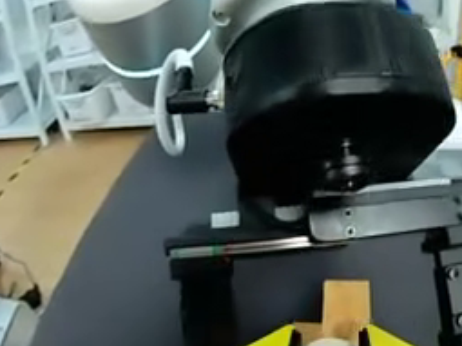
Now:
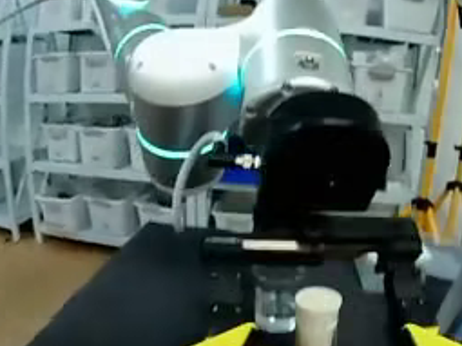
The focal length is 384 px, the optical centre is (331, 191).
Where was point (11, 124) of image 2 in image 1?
[19, 34]
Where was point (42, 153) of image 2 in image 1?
[56, 52]
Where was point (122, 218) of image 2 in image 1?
hidden
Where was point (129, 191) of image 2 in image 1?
hidden
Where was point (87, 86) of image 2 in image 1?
out of view
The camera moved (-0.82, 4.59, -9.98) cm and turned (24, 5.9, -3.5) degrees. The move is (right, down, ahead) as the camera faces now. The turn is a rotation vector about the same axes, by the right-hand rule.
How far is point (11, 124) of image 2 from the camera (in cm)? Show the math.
In image 1: (19, 34)
Lens distortion: too large to triangulate
Depth ≈ 206.8 cm
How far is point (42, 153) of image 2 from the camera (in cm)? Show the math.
In image 1: (56, 52)
Lens distortion: too large to triangulate
Depth ≈ 205.0 cm
